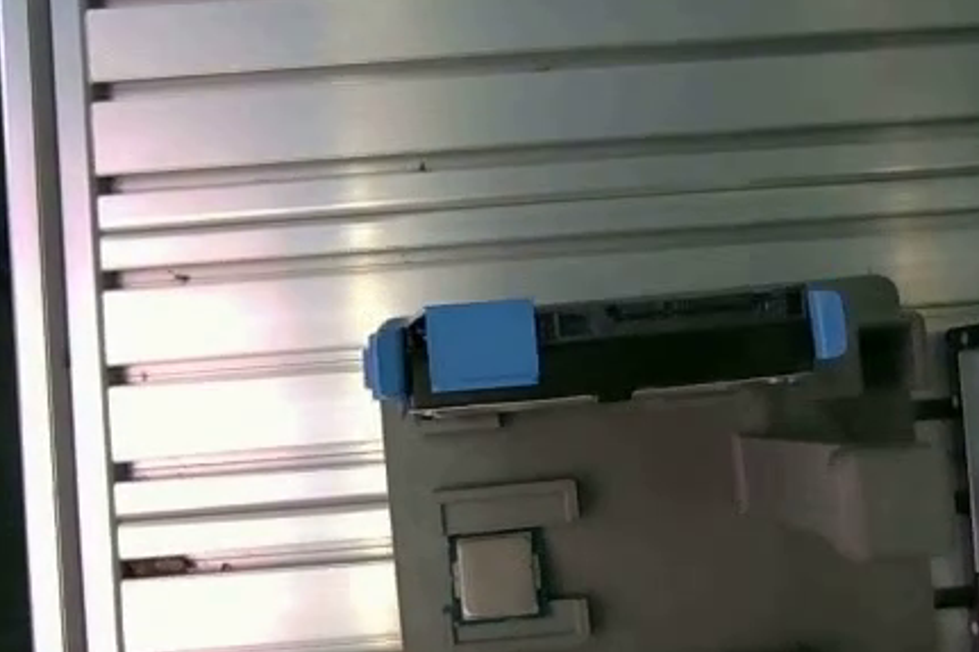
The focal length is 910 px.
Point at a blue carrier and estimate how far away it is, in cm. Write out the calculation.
Position in the image: (478, 348)
Edges: (364, 362), (847, 332)
Size in pixels = √((847 − 364)² + (362 − 332)²) = 484 px
True size ≈ 11.5 cm
Depth = focal length × true size ÷ size in pixels = 910 × 11.5 ÷ 484 = 21.6 cm
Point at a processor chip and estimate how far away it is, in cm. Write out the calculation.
Position in the image: (496, 578)
Edges: (454, 581), (540, 573)
Size in pixels = √((540 − 454)² + (581 − 573)²) = 86 px
True size ≈ 3.4 cm
Depth = focal length × true size ÷ size in pixels = 910 × 3.4 ÷ 86 = 36.0 cm
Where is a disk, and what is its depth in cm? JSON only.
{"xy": [598, 330], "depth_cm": 22.2}
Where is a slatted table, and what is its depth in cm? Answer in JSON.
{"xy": [487, 39], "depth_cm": 38.3}
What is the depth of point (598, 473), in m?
0.366
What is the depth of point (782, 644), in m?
0.367
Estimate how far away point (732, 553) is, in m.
0.367
